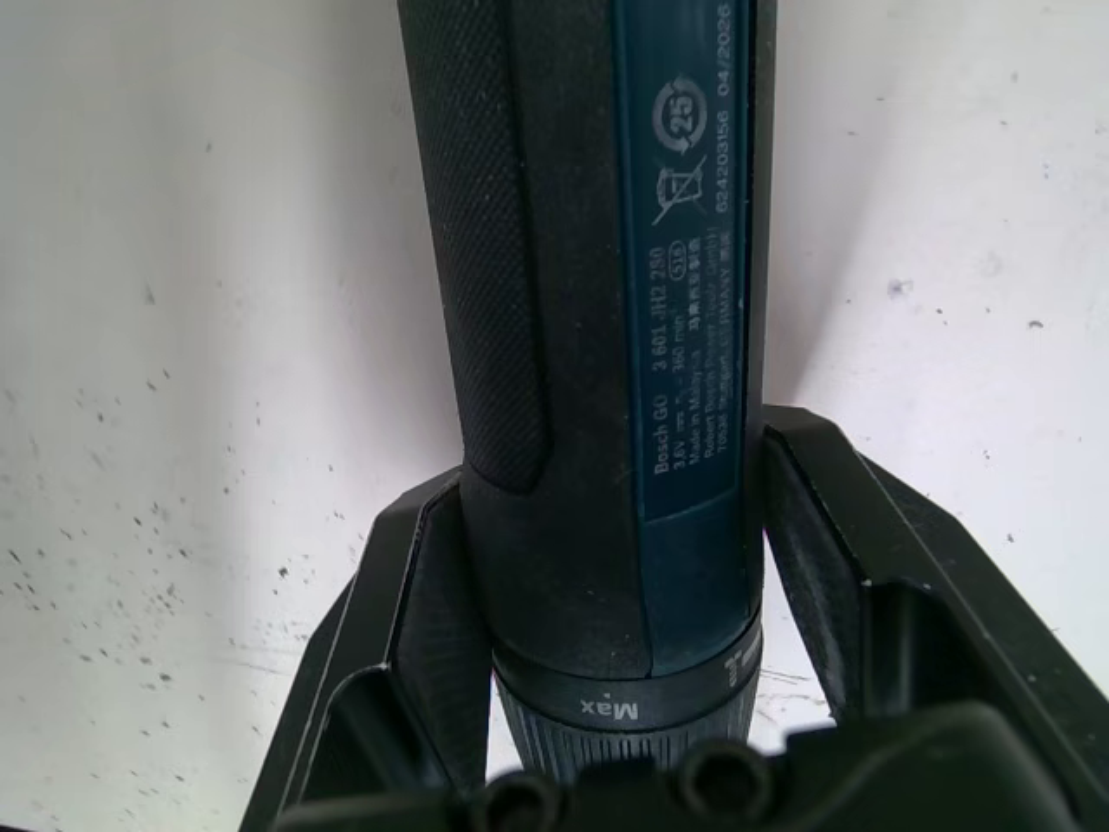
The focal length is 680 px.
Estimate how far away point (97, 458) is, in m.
0.118
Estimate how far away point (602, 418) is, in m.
0.066
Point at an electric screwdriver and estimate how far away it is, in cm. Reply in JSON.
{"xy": [595, 148], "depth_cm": 5.8}
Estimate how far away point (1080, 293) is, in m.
0.095
